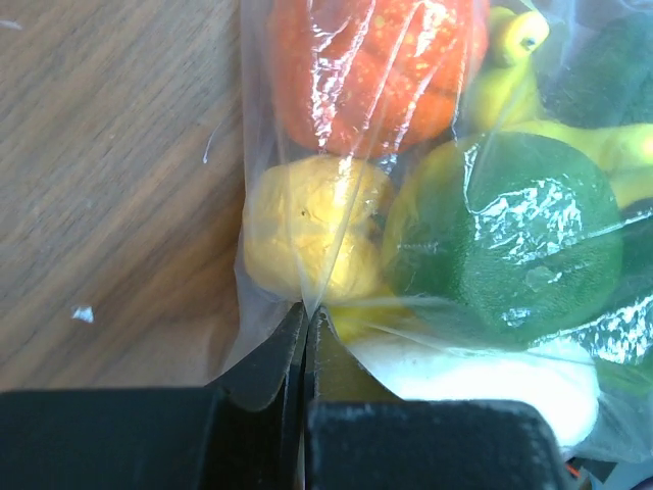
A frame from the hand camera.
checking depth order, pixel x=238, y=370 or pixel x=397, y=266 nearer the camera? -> pixel x=238, y=370
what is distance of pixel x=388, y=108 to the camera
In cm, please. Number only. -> 16.6
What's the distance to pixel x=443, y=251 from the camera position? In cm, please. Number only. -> 16.5
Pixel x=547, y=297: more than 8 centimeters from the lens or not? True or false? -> True
